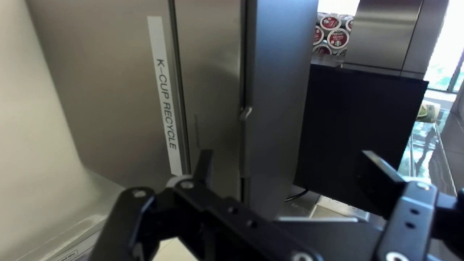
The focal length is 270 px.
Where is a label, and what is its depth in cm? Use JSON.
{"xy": [155, 21], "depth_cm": 15.8}
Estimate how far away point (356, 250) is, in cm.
8.2
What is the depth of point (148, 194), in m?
0.11
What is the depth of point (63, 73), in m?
0.24
